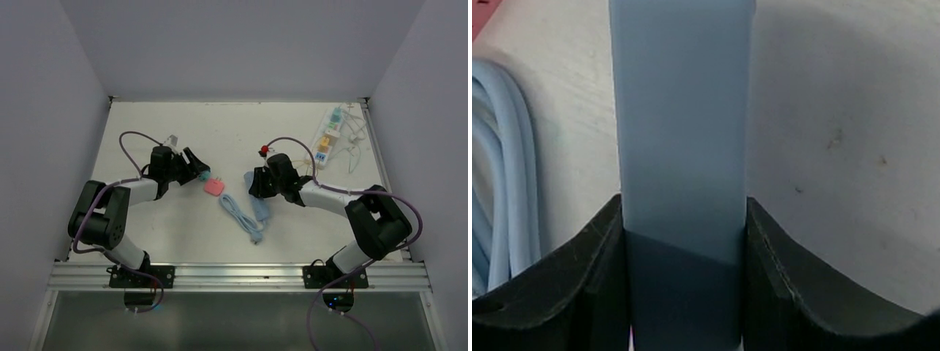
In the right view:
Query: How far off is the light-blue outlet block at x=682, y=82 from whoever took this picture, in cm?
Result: 10.4 cm
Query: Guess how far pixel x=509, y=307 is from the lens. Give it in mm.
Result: 75 mm
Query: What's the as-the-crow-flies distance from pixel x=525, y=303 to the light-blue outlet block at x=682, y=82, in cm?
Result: 5.0 cm
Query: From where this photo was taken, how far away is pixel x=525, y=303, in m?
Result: 0.076 m
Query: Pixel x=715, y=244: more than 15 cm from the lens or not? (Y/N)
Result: N
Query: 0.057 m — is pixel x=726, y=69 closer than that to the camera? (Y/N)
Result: N
